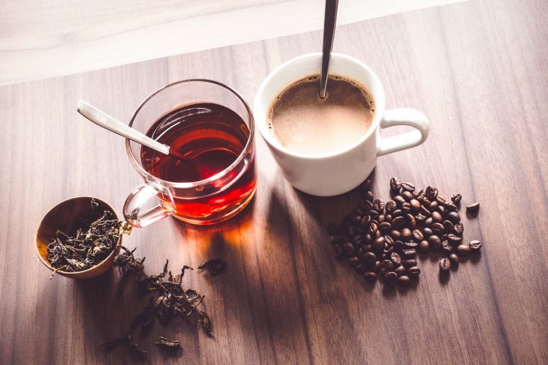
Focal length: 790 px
Give me the depth of the pile of coffee bean @ <401, 233>. Measure in m.
0.548 metres
Give the depth of the clear glass mug relative to the camera. Measure in m.
0.515 metres
Distance from the pile of coffee bean @ <401, 233> to the clear glass mug @ <201, 192>, in m?
0.143 metres
Guess how far the wooden bowl is from the lens. Measure in m.
0.555 metres
